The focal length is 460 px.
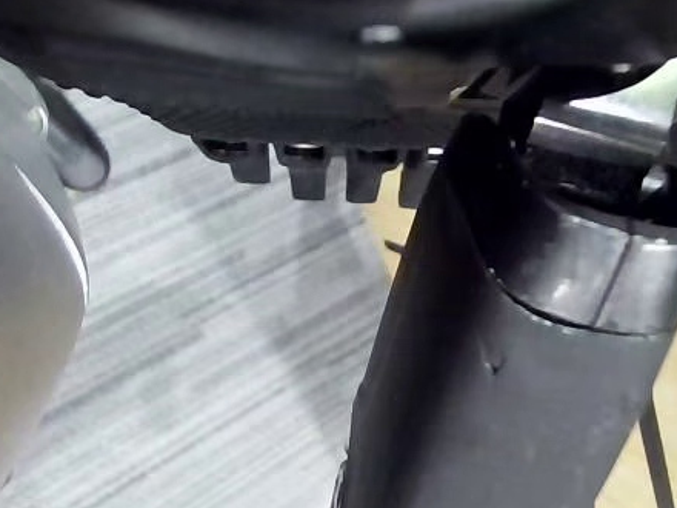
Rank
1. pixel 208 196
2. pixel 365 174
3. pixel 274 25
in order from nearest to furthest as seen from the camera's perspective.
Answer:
pixel 274 25
pixel 365 174
pixel 208 196

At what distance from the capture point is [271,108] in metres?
0.06

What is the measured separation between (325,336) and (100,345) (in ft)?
1.07

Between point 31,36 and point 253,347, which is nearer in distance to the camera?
point 31,36

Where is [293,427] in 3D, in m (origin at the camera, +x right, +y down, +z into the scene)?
(-0.079, 0.299, 0.783)

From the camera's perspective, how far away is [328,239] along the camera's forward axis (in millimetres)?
736

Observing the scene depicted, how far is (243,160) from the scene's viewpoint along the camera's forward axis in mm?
124

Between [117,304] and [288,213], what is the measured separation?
0.27 metres

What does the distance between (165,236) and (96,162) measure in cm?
12.2

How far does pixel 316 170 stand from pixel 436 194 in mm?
79

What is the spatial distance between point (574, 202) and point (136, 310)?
2.282 feet

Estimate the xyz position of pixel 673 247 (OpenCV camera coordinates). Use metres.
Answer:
(0.032, -0.001, 0.043)

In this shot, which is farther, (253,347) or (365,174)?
(253,347)

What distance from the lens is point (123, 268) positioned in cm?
64.8

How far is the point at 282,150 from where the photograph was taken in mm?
122

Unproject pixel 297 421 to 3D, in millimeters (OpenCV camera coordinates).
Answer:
(-71, 289, 782)

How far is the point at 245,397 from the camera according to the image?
2.437ft

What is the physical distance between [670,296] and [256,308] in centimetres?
70.0

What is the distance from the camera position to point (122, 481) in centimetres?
70.4

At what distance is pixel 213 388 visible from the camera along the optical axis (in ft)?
2.37

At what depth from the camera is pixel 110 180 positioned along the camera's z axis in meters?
0.62

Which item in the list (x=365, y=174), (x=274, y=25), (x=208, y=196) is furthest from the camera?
(x=208, y=196)

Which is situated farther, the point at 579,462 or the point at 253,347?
the point at 253,347
